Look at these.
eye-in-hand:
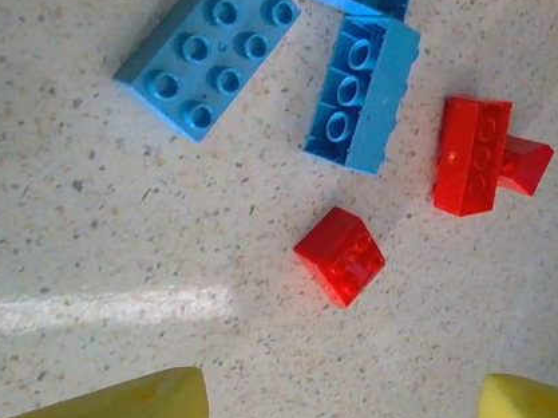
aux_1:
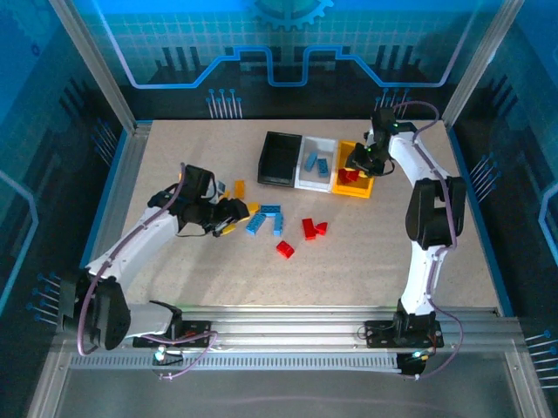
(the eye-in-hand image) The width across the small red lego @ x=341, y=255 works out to 41 millimetres.
